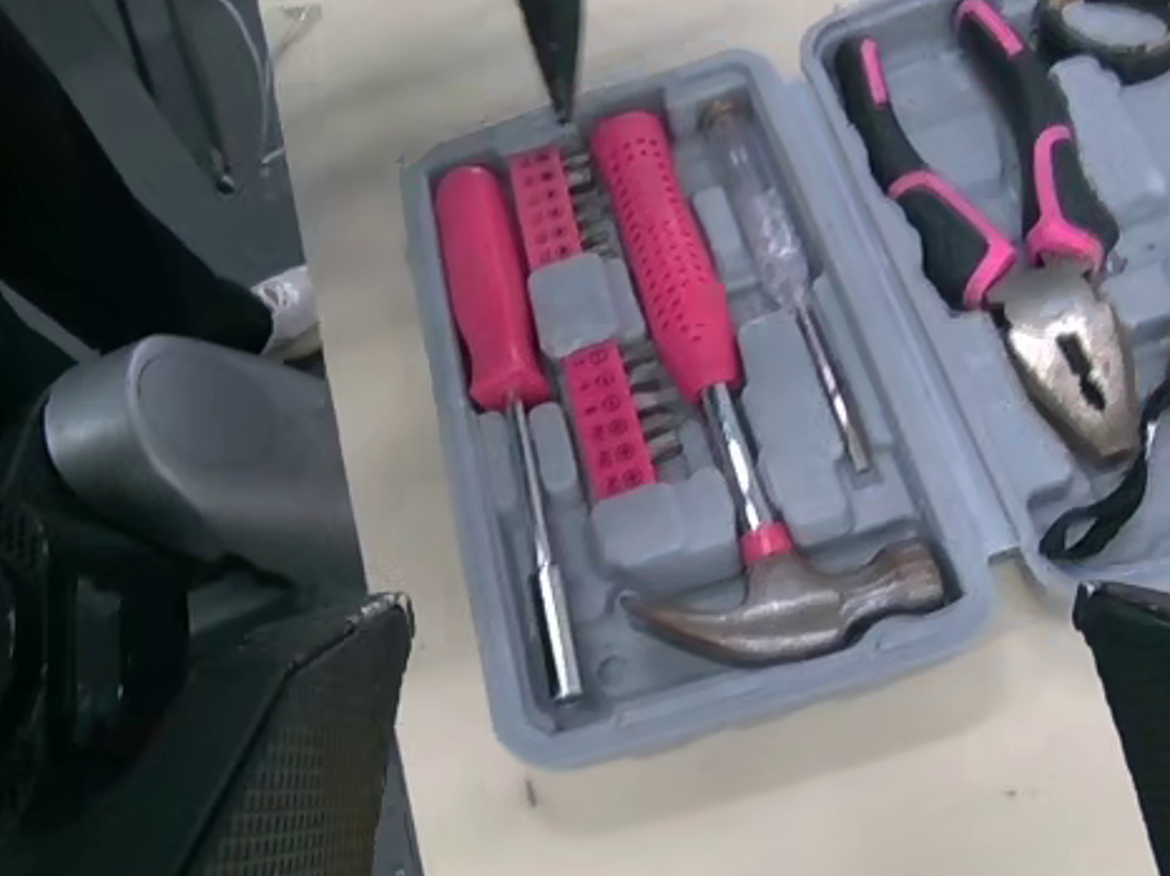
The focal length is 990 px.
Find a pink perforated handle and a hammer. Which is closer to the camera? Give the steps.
Pink perforated handle: pixel (681, 292), depth ≈ 27.0 cm
Hammer: pixel (799, 611), depth ≈ 22.9 cm
Comparison: 22.9 < 27.0
Answer: hammer
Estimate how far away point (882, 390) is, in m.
0.245
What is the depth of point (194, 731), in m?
0.069
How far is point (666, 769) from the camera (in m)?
0.234
